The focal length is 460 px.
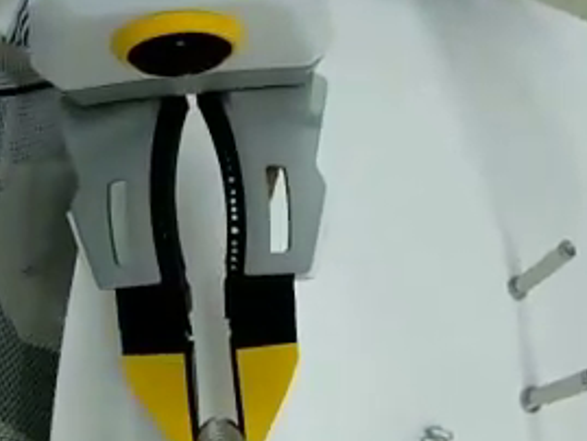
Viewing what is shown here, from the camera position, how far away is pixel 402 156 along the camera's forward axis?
322 millimetres

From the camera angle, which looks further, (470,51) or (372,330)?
(470,51)

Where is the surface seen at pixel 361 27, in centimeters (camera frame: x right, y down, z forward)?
(6.7, -17.8, 40.0)

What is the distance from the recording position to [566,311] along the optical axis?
28.2 cm

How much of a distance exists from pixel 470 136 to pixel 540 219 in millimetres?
84

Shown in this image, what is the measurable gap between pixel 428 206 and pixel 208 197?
145 mm

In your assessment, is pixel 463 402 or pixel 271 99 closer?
pixel 271 99

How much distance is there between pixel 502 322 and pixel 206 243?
19.1 centimetres

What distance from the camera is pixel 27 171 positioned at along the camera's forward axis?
25.1cm

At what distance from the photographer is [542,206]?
32.6cm

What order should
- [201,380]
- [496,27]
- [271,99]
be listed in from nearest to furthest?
[271,99] < [201,380] < [496,27]

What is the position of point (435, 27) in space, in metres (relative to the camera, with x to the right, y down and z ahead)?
(0.149, -0.196, 0.426)

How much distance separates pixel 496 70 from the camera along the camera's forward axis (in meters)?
0.41

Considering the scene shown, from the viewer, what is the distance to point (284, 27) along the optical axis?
0.295 ft

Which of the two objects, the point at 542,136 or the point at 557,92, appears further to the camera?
the point at 557,92

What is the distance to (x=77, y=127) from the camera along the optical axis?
129 millimetres

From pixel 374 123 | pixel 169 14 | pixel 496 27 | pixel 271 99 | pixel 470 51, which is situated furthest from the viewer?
pixel 496 27

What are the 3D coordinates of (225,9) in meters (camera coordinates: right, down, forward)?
(-0.011, -0.040, 0.079)

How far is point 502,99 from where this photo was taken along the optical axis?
385 millimetres

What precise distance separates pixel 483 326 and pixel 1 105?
0.32m

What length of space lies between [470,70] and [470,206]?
16.1 cm

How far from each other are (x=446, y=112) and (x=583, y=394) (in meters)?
0.24

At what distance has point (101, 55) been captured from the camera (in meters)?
0.09
